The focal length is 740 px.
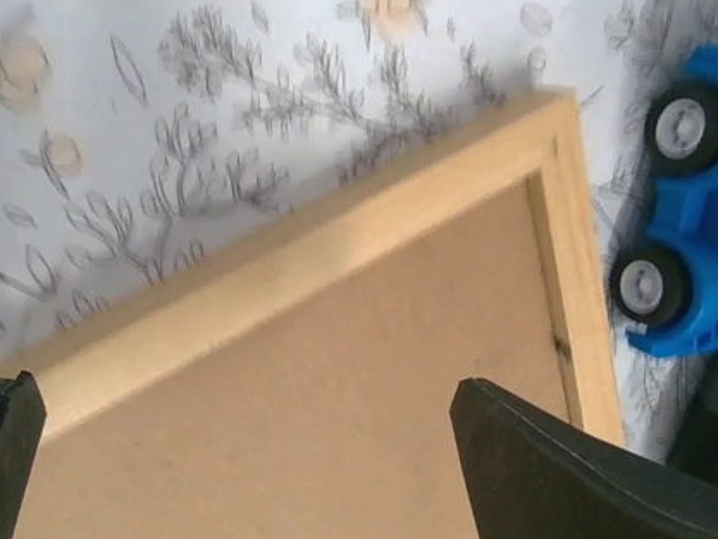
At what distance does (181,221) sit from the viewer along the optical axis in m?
0.17

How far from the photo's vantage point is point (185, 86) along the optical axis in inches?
6.28

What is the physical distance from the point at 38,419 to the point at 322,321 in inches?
2.89

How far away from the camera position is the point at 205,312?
0.17 m

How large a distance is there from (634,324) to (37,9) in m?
0.21

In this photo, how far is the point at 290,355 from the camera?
0.609 ft

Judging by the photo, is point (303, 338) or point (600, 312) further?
point (600, 312)

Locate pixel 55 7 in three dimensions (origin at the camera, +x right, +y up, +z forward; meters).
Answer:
(-0.060, 0.052, 0.141)

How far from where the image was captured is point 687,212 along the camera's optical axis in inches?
9.16

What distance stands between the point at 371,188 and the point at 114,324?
7.0 cm

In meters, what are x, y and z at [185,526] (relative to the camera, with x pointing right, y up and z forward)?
(-0.045, -0.066, 0.183)

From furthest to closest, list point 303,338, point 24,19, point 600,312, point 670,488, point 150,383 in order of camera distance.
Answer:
point 600,312
point 303,338
point 150,383
point 24,19
point 670,488

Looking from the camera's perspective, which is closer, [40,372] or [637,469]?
[637,469]

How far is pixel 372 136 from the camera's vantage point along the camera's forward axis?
0.19 m

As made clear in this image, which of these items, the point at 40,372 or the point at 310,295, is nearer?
the point at 40,372

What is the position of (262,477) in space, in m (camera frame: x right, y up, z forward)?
(-0.026, -0.055, 0.192)

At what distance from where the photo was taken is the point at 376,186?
18.6 cm

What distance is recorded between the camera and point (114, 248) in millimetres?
161

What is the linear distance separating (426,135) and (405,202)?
22 millimetres

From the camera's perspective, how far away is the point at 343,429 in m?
0.20

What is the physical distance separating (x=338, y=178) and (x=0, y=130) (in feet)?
0.26

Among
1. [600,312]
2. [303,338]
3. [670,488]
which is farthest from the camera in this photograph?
[600,312]

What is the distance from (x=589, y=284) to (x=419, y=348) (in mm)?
55
